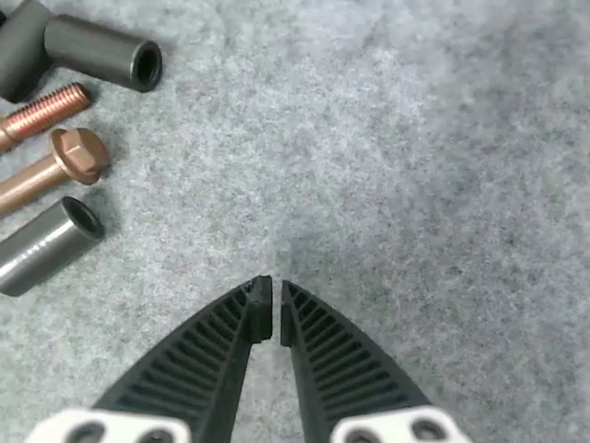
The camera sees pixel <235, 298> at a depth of 11.7 centimetres.
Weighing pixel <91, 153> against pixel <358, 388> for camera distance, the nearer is pixel <358, 388>.
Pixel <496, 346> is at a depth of 13.3 centimetres.
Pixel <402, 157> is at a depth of 14.2 centimetres.
